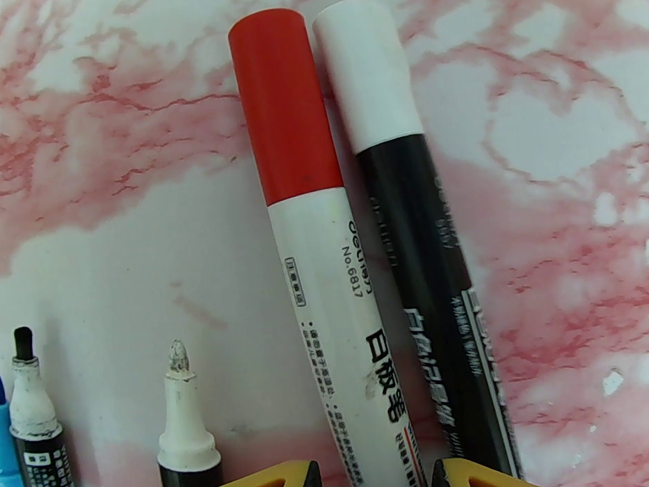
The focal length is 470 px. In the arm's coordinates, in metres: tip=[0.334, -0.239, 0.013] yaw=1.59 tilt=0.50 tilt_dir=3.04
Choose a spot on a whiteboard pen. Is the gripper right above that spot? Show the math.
Whiteboard pen: at (37, 430)
Spot straight below the gripper: (350, 463)
Gap right in the picture ≈ -0.074 m
Gap up in the picture ≈ 0.002 m
Picture right, in the arm's axes = (cos(yaw), sin(yaw)) = (cos(1.59), sin(1.59)) = (-0.019, 1.000)
Picture up, in the arm's axes = (-sin(yaw), cos(yaw)) = (-1.000, -0.019)
Move = gap right * picture right + gap up * picture up = -0.074 * (-0.019, 1.000) + 0.002 * (-1.000, -0.019) = (-0.001, -0.074) m
New position = tip + move = (0.334, -0.239) + (-0.001, -0.074) = (0.333, -0.313) m
Distance to move = sqrt((-0.001)^2 + (-0.074)^2) = 0.074 m
Lined up (within 0.02 m)? 0.074 >= 0.02, so no
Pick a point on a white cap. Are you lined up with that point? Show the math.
White cap: at (364, 57)
Spot straight below the gripper: (350, 463)
Gap right in the picture ≈ 0.003 m
Gap up in the picture ≈ 0.083 m
Picture right, in the arm's axes = (cos(yaw), sin(yaw)) = (cos(1.59), sin(1.59)) = (-0.019, 1.000)
Picture up, in the arm's axes = (-sin(yaw), cos(yaw)) = (-1.000, -0.019)
Move = gap right * picture right + gap up * picture up = 0.003 * (-0.019, 1.000) + 0.083 * (-1.000, -0.019) = (-0.083, 0.001) m
New position = tip + move = (0.334, -0.239) + (-0.083, 0.001) = (0.251, -0.238) m
Distance to move = sqrt((-0.083)^2 + 0.001^2) = 0.083 m
Lined up (within 0.02 m)? 0.083 >= 0.02, so no
